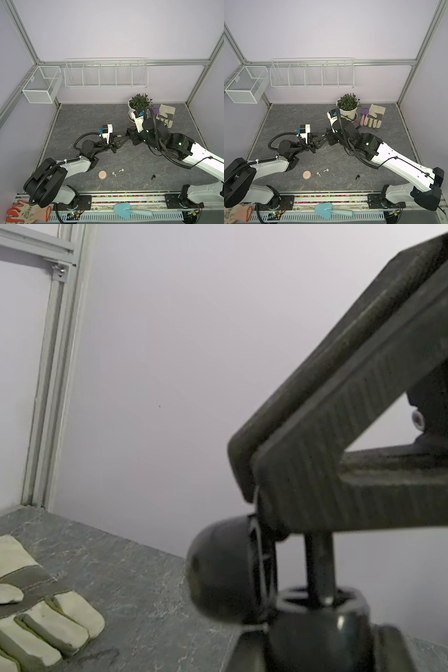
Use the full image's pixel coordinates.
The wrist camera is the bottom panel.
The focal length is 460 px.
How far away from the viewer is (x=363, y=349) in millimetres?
82

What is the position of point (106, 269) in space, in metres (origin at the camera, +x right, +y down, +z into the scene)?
(-0.187, -0.281, 0.793)

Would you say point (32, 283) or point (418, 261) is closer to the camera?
point (418, 261)

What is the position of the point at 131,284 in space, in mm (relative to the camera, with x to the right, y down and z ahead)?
(-145, -255, 781)

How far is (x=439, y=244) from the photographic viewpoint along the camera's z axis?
3.54 inches

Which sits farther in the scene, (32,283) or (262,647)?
(32,283)

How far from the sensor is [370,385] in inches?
3.10

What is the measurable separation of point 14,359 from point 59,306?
4.27 inches

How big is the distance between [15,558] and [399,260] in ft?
2.17

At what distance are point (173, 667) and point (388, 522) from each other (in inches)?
19.68

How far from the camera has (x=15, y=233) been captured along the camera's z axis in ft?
2.20

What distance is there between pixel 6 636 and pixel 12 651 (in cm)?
2.3

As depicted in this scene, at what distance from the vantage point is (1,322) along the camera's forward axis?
28.90 inches

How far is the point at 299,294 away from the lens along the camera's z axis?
68.6 cm

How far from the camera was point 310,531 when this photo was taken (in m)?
0.09

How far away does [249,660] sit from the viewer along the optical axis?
3.40 inches

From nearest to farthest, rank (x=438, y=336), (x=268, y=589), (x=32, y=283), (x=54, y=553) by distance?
1. (x=438, y=336)
2. (x=268, y=589)
3. (x=54, y=553)
4. (x=32, y=283)

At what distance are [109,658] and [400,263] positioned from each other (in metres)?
0.52

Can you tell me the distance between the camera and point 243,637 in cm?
9.2

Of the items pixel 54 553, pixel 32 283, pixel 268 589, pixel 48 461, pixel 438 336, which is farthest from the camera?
pixel 48 461

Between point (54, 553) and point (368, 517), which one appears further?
point (54, 553)

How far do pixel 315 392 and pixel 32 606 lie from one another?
22.16 inches

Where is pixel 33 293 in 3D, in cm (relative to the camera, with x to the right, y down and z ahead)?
(-28.8, -23.1, 77.0)
